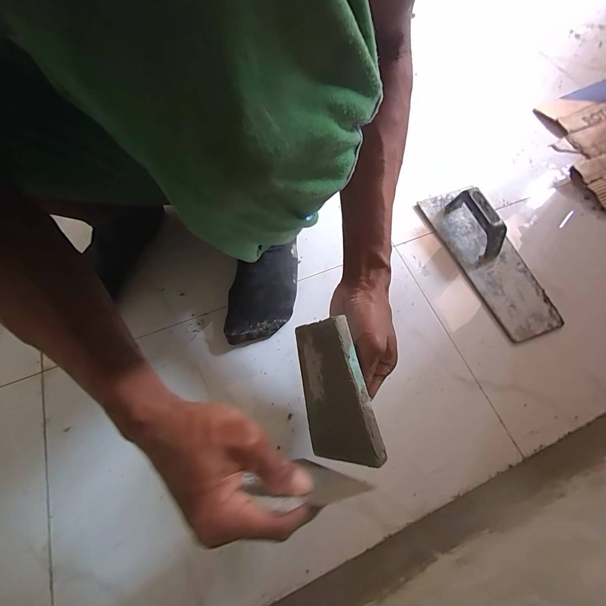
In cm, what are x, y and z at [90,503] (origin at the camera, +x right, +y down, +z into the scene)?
(-27.5, 26.0, 39.7)

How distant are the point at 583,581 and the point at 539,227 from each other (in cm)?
59.8

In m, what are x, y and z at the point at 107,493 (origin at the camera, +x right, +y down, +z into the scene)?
(-0.253, 0.248, 0.398)

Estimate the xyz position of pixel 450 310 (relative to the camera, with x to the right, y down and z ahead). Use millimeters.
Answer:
(239, 13, 495)

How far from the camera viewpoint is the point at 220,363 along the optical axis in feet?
1.540

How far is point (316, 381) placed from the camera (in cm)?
33.2

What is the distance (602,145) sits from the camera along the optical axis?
0.636m

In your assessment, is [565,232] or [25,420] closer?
[25,420]

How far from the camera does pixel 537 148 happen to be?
25.26 inches

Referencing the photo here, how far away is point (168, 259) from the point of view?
0.563 metres

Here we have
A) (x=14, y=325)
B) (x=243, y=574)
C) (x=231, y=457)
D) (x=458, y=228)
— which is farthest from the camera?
(x=458, y=228)

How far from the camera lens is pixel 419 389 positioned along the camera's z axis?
0.449 metres

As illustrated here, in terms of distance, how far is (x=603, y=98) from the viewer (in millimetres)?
705

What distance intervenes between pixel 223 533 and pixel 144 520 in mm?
257

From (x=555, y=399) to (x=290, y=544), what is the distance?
41.7 centimetres

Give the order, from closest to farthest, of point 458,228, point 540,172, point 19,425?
point 19,425 → point 458,228 → point 540,172

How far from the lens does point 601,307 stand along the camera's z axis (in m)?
0.505

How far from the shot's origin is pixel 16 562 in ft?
1.295

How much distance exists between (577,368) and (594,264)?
0.225 m

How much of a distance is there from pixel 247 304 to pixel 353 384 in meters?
0.234

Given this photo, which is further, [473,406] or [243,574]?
[473,406]

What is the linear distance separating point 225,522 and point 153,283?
1.411ft

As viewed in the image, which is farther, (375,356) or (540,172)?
(540,172)
